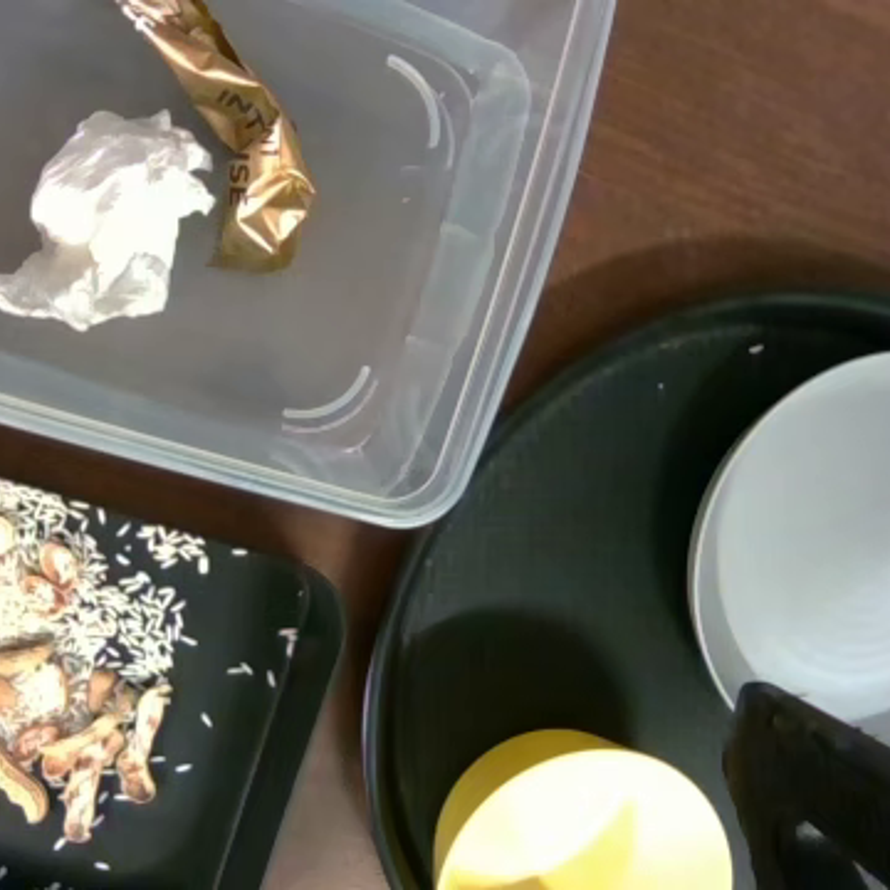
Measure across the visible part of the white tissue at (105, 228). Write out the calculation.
Actual size ≈ 8.9 cm
Edges: (4, 308), (204, 151)
Size in pixels = √((204 − 4)² + (308 − 151)²) = 254 px
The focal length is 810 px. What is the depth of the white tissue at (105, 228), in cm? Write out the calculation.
Depth = focal length × actual size ÷ size in pixels = 810 × 8.9 ÷ 254 = 28.4 cm
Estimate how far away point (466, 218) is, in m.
0.33
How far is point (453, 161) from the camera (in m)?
0.33
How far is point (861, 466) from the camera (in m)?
0.36
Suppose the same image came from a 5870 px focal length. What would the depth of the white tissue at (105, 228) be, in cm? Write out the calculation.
Depth = focal length × actual size ÷ size in pixels = 5870 × 8.9 ÷ 254 = 205.7 cm
